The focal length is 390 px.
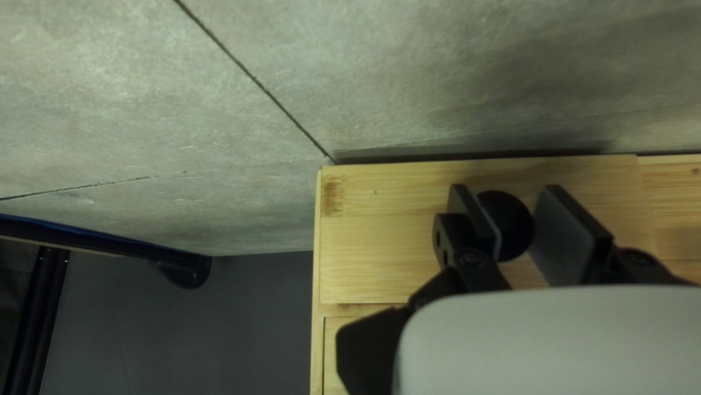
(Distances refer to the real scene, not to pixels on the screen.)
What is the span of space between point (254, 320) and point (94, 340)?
30.0cm

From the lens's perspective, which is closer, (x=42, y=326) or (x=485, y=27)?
(x=485, y=27)

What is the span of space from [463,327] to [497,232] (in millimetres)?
55

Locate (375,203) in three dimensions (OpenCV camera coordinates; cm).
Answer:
(1.3, 0.3, 19.7)

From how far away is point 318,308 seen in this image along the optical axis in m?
0.185

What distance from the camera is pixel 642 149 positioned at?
214mm

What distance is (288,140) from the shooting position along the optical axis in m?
0.198

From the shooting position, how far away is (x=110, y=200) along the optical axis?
0.306m

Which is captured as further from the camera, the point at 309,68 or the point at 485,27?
the point at 309,68

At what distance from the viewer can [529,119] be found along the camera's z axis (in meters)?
0.181

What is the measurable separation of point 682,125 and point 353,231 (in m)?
0.166

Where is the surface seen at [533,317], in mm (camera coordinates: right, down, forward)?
(35, 23, 75)

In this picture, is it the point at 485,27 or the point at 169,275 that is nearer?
the point at 485,27

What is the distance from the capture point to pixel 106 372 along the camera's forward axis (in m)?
0.626

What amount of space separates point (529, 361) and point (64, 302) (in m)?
0.836

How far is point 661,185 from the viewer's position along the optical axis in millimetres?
190

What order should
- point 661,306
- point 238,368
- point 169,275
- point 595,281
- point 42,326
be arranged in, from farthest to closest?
point 42,326 > point 238,368 > point 169,275 > point 595,281 > point 661,306

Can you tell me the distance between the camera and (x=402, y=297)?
7.21 inches

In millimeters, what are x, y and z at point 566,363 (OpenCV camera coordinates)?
(37, 28, 66)

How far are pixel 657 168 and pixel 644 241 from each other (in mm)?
43

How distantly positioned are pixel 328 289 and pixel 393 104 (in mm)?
91

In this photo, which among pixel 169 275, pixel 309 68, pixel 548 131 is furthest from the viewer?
pixel 169 275

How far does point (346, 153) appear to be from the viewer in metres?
0.217
